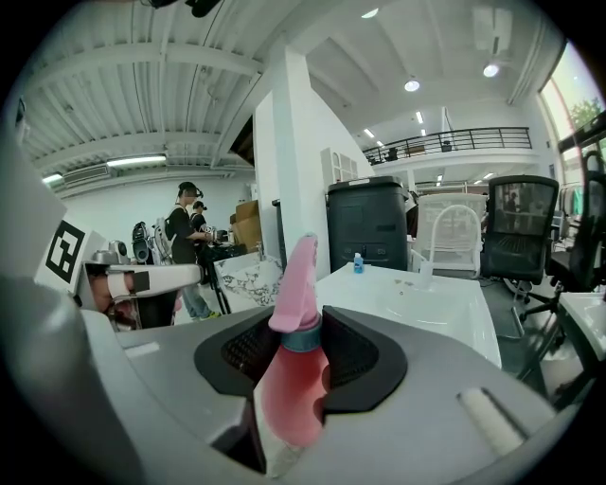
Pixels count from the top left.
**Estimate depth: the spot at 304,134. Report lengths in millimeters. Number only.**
819

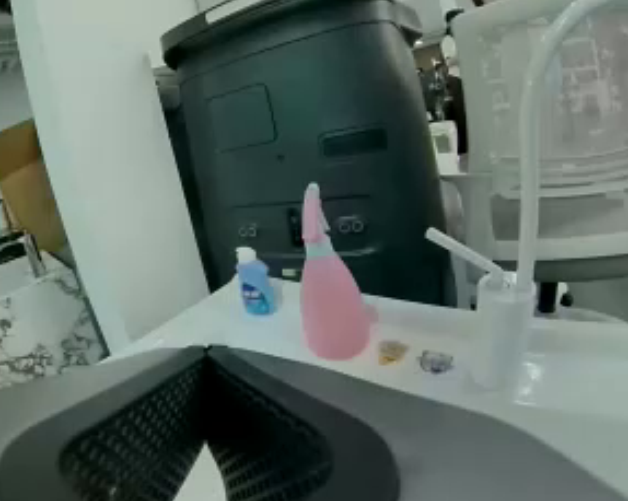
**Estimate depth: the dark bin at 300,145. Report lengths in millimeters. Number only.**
627

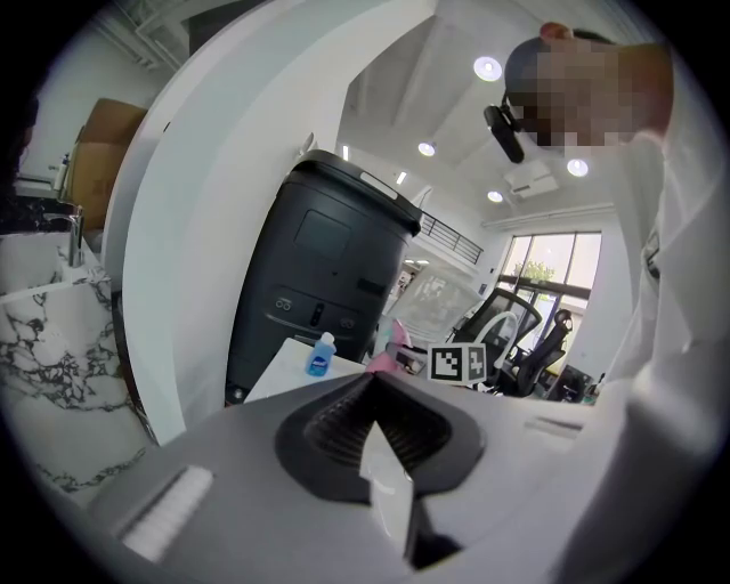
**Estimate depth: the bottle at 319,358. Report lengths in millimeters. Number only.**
367

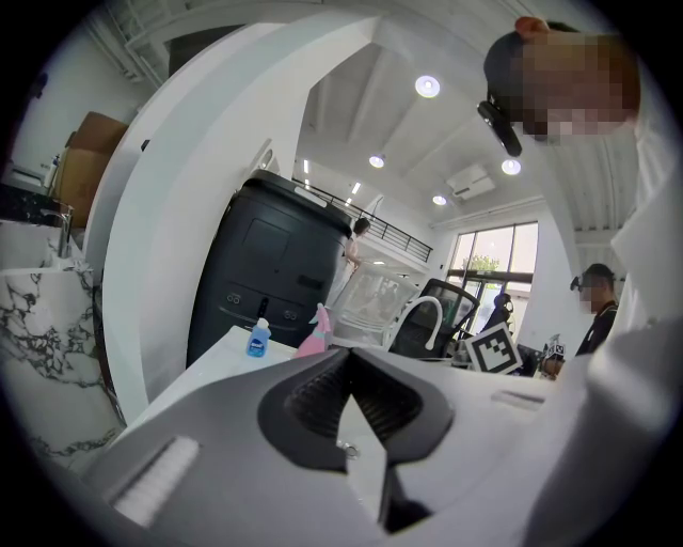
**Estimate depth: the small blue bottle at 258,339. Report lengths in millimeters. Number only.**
381

